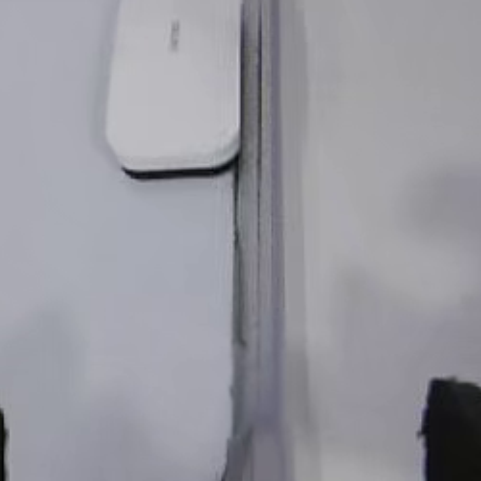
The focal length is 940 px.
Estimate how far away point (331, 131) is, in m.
0.460
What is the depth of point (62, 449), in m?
0.366
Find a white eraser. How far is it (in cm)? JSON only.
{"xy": [172, 97], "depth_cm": 43.0}
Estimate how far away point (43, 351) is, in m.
0.394
